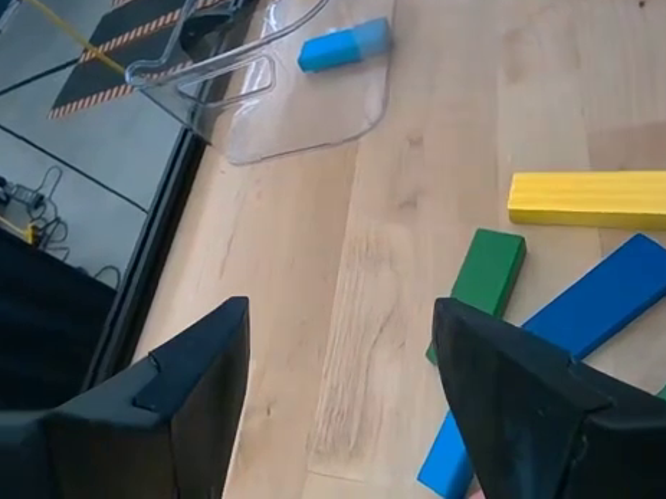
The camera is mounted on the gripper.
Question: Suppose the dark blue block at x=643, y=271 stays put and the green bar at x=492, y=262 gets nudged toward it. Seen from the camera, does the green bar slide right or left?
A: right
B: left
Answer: A

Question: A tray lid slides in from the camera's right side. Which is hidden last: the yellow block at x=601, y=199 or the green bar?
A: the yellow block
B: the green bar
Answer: B

